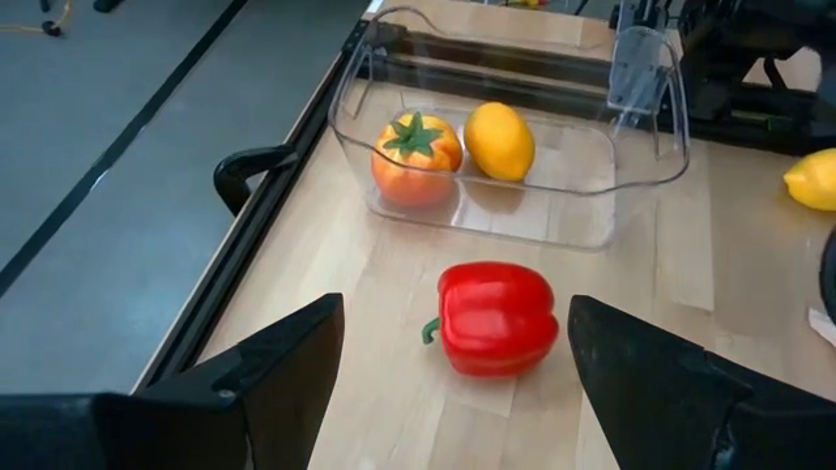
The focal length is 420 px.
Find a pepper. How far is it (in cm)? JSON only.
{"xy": [497, 319], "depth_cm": 26.4}
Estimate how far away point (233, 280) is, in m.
0.355
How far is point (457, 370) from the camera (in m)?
0.286
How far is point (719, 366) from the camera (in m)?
0.065
